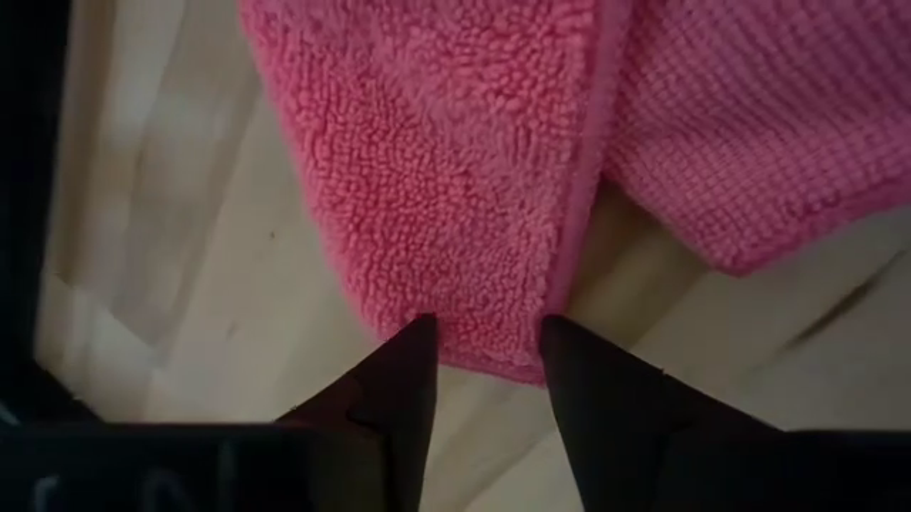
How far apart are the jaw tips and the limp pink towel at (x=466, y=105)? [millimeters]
54
